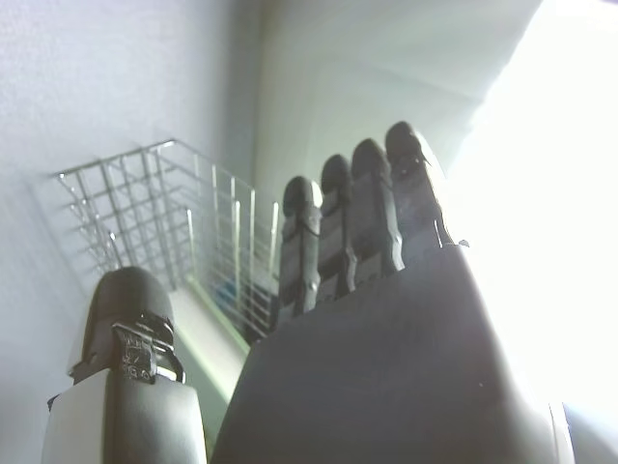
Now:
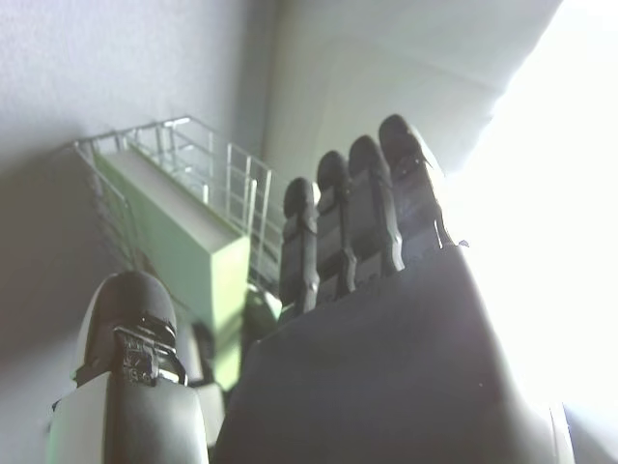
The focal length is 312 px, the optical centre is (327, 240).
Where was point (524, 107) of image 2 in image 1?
[505, 115]
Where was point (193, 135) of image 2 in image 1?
[178, 158]
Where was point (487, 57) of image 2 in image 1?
[465, 68]
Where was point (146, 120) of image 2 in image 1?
[131, 146]
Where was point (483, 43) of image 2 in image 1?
[460, 55]
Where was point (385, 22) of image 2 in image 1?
[365, 39]
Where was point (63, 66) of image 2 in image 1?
[50, 98]
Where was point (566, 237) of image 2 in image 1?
[555, 238]
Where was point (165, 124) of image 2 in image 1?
[150, 149]
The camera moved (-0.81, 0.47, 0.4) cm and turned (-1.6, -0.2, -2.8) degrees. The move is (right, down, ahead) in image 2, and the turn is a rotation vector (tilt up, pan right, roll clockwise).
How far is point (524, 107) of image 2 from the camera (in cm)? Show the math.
In image 1: (505, 115)
Lens distortion: small
Corrected for the turn = (505, 115) rotated by (1.6, 0.2, 2.8) degrees = (515, 114)
Disparity in x = 515 - 524 = -9 px, too small to triangulate
Estimated depth ≈ 31.9 cm
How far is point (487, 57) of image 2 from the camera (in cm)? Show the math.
In image 1: (465, 68)
Lens distortion: small
Corrected for the turn = (465, 68) rotated by (1.6, 0.2, 2.8) degrees = (477, 63)
Disparity in x = 477 - 487 = -10 px
Pixels from centre = 477 - 327 = 150 px
Depth = (focal length * move right - pixels from centre * move ahead) / disparity = (312 * (-0.81) - 150 * 0.4) / (-10) = (-252.72 - 60) / (-10) = -312.72 / (-10) = 31.3 cm
